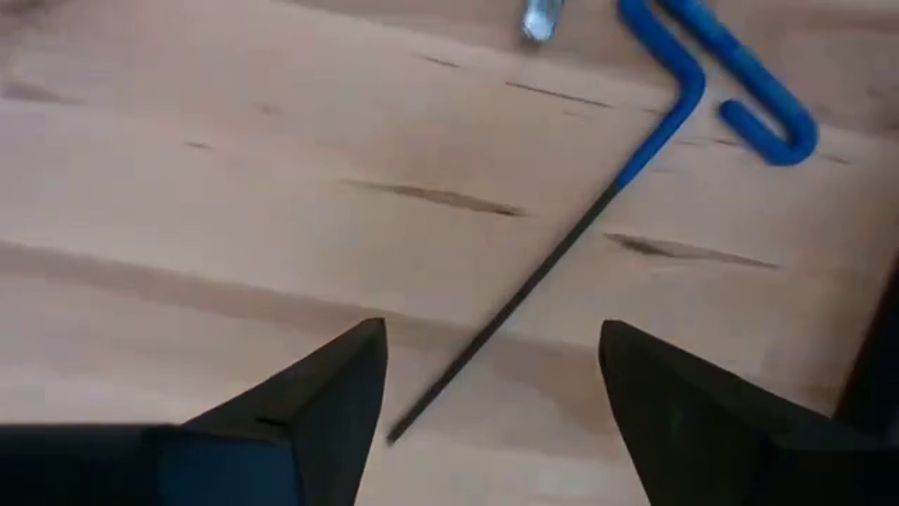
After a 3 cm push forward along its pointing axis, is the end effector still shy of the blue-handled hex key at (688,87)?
yes
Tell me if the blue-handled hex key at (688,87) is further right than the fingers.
yes
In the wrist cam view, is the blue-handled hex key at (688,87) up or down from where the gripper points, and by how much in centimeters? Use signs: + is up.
5.5
